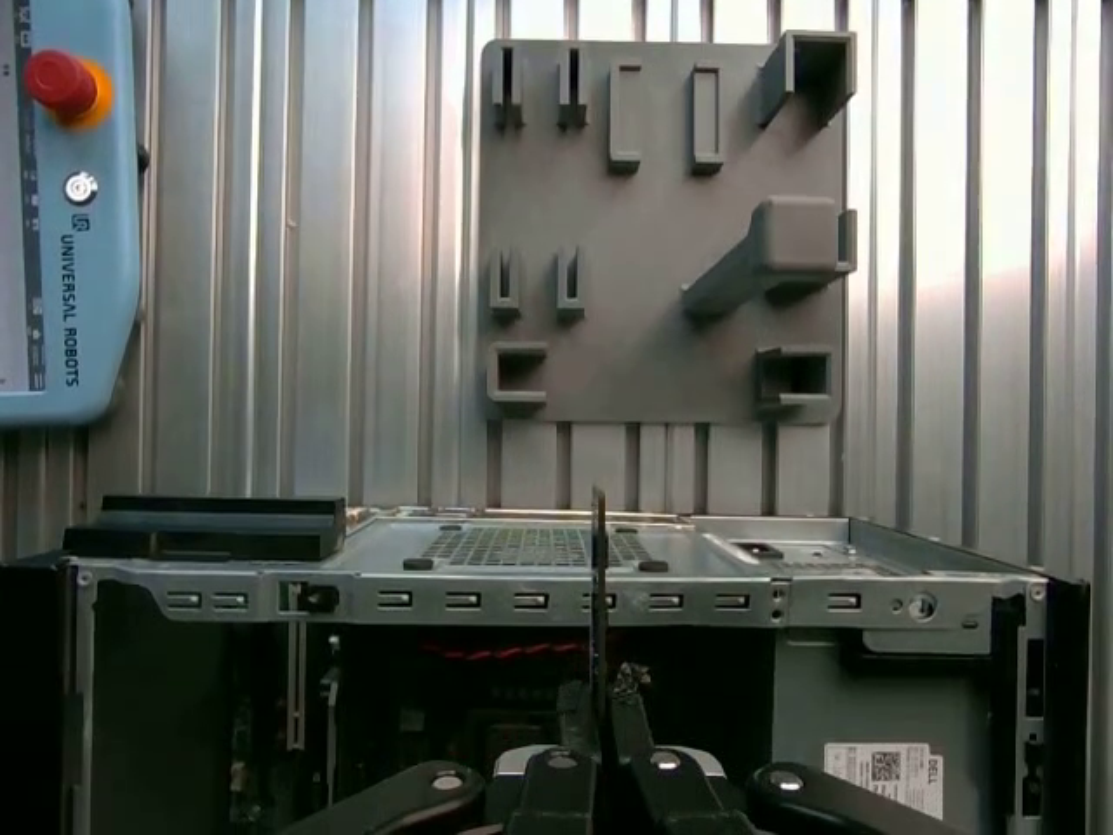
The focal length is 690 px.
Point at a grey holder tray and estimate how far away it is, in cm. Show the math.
Location: (666, 225)
Endpoints: (665, 44), (665, 421)
Span in pixels = 421 - 44 = 377 px
Actual span: about 21.5 cm
Depth = focal length * actual span / span in pixels = 690 * 21.5 / 377 = 39.4 cm
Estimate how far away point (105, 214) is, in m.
0.356
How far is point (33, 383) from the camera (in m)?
0.359
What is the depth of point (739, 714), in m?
0.281
